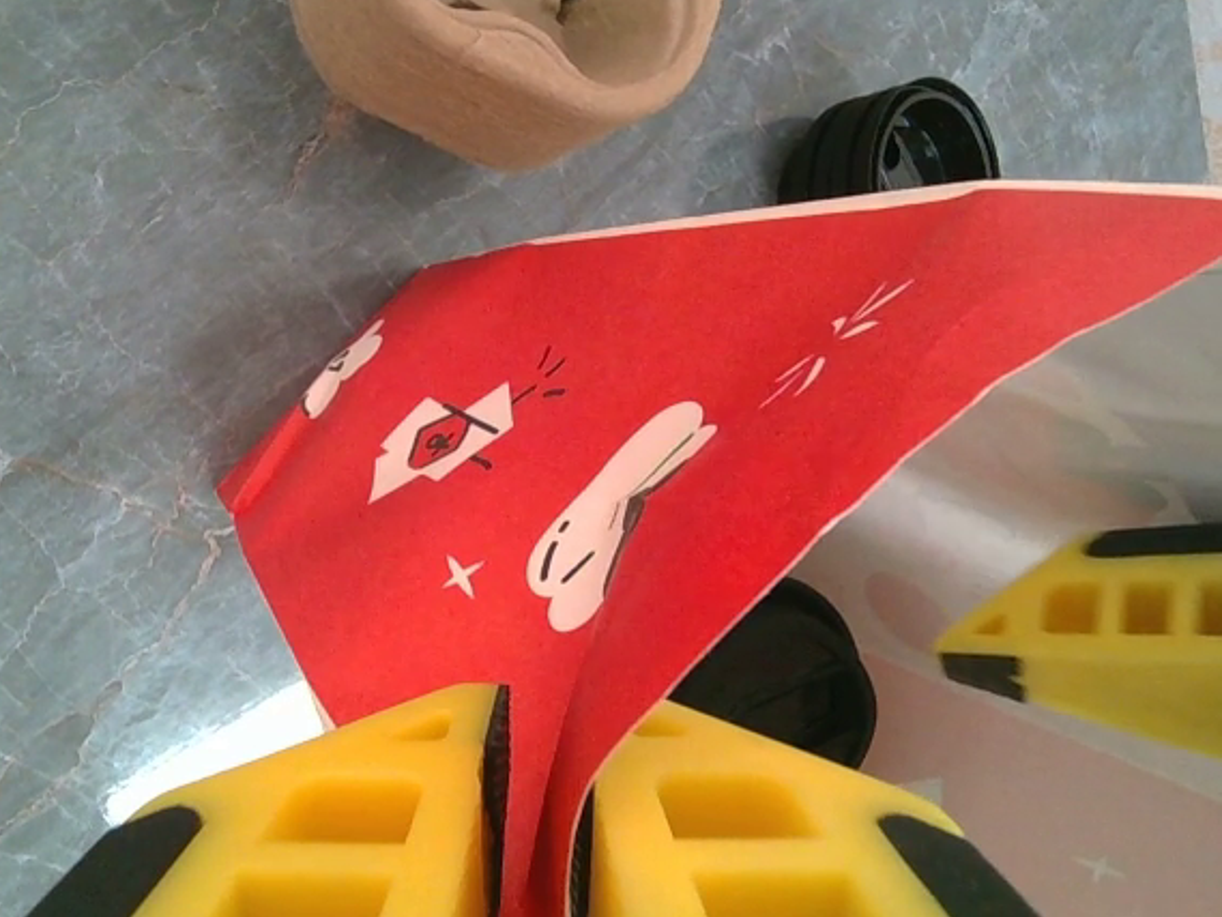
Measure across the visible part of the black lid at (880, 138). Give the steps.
Actual size ≈ 8.4 cm
Opposite edges: (791, 149), (987, 125)
Size in the image = √((987 − 791)² + (149 − 125)²) = 197 px
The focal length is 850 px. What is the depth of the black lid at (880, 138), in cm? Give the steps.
Depth = focal length × actual size / size in the image = 850 × 8.4 / 197 = 36.2 cm
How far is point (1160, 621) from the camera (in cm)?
15.8
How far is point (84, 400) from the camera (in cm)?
26.5
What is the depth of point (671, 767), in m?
0.070
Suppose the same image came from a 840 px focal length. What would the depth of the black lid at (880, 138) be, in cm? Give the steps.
Depth = focal length × actual size / size in the image = 840 × 8.4 / 197 = 35.8 cm
